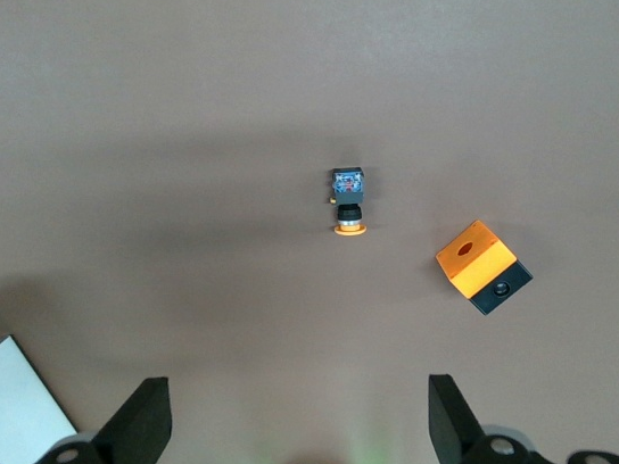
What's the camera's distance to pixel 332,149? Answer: In this image, the depth of pixel 332,149 is roughly 516 mm.
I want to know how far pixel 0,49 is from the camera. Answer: The camera depth at pixel 0,49 is 493 mm.
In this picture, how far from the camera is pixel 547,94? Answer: From where the picture was taken, pixel 547,94 is about 483 mm away.
